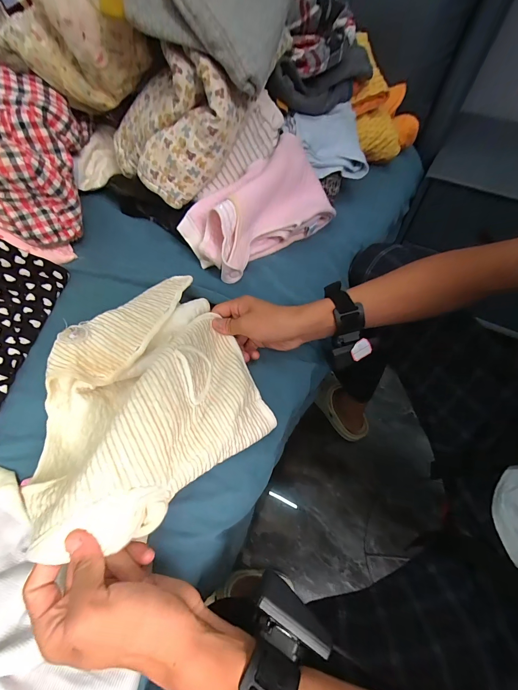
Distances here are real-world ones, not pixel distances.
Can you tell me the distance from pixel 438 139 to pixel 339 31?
51.9 cm

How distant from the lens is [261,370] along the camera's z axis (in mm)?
410

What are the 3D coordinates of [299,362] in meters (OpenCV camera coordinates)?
(0.058, 0.030, 0.429)

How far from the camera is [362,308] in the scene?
382 mm

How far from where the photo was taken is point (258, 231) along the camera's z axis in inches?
20.96

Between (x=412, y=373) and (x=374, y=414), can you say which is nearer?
(x=412, y=373)

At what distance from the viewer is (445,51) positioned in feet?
2.665

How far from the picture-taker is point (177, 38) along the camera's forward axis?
435 mm

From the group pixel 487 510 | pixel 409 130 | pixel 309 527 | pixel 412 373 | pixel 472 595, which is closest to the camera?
pixel 472 595

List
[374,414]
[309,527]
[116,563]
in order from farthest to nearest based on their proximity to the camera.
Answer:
[374,414], [309,527], [116,563]

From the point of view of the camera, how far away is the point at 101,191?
662 millimetres

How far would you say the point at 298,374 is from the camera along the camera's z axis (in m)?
0.417

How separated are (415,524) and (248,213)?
80.8 centimetres

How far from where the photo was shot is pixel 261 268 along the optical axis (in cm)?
53.3

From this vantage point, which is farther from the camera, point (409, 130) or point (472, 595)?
point (409, 130)

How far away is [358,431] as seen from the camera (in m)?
0.826

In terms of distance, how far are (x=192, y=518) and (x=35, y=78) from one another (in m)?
0.744

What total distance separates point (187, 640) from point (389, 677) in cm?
18.9

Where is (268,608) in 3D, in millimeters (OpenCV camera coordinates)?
(8, 215, 213)

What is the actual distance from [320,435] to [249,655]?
683 millimetres

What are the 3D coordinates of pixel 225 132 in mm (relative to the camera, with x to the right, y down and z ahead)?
(-51, -308, 484)

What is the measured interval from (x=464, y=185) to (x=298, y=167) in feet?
1.512

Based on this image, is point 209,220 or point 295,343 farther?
point 209,220
